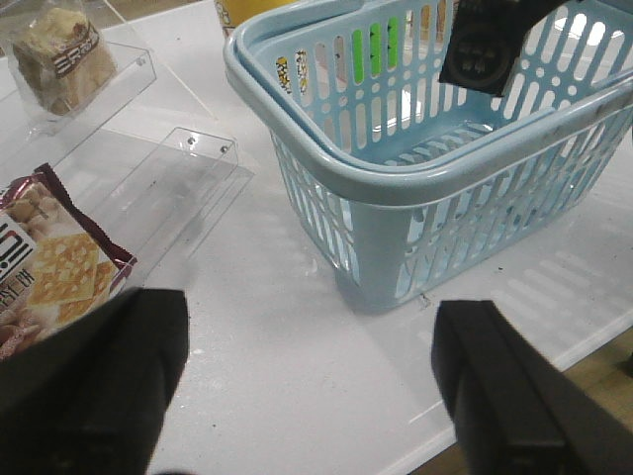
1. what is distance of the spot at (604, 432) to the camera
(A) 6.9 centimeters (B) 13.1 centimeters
(A) 6.9 centimeters
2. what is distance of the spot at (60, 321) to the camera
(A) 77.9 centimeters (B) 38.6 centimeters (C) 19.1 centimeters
(B) 38.6 centimeters
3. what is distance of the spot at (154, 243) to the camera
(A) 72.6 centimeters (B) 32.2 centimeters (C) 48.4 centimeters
(C) 48.4 centimeters
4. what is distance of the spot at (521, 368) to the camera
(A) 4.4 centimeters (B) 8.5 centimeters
(B) 8.5 centimeters
